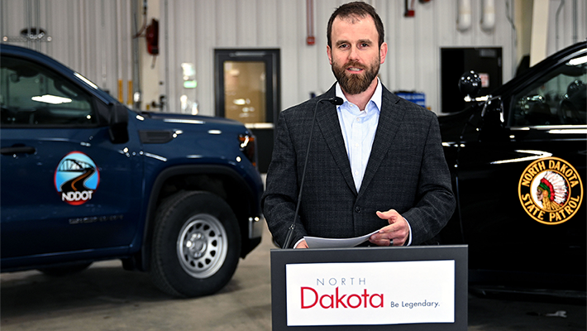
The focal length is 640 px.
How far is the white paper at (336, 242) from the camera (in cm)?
162.3
